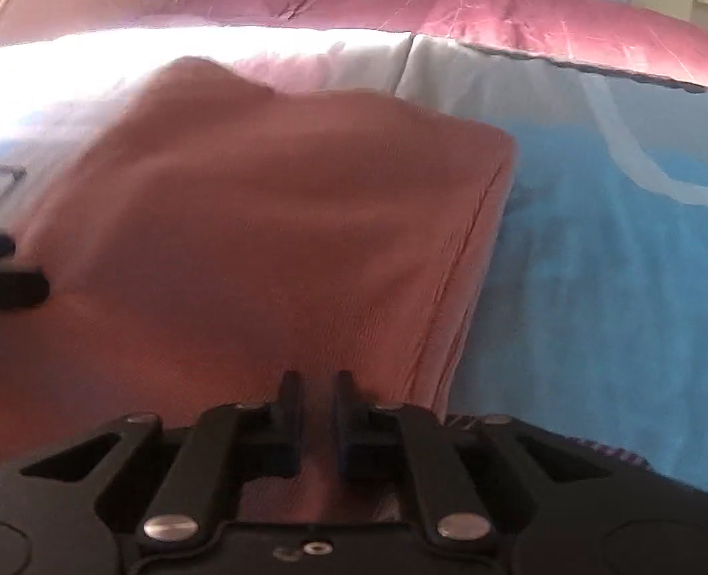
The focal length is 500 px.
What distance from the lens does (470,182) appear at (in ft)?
0.701

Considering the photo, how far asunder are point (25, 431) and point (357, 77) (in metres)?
0.338

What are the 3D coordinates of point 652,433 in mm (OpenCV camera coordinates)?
(116, 57, 163)

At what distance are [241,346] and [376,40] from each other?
0.368 m

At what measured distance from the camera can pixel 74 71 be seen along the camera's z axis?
1.503 feet

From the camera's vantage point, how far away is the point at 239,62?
416 mm

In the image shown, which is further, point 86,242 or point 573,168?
point 573,168

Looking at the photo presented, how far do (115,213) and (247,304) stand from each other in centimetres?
7.5

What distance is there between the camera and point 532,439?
0.084 meters

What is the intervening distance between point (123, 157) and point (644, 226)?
27.5 cm

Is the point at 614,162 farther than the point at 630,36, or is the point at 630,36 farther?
the point at 630,36

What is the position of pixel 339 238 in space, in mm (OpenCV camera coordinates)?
(-5, -19, 192)

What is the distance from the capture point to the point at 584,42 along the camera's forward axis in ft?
3.360

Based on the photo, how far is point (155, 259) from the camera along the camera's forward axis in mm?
182

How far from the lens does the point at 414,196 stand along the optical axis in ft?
0.689

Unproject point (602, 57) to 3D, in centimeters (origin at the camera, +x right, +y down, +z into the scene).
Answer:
(58.0, -52.0, 95.7)

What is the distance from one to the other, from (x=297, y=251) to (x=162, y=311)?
0.181 feet

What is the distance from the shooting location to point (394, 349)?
162 millimetres

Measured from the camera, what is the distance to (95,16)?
1.153 m

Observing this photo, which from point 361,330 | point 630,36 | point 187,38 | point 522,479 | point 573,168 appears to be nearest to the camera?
point 522,479

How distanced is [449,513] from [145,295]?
0.148 meters

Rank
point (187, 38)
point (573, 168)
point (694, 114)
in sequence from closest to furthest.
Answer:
1. point (573, 168)
2. point (694, 114)
3. point (187, 38)

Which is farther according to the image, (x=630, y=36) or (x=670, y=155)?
(x=630, y=36)
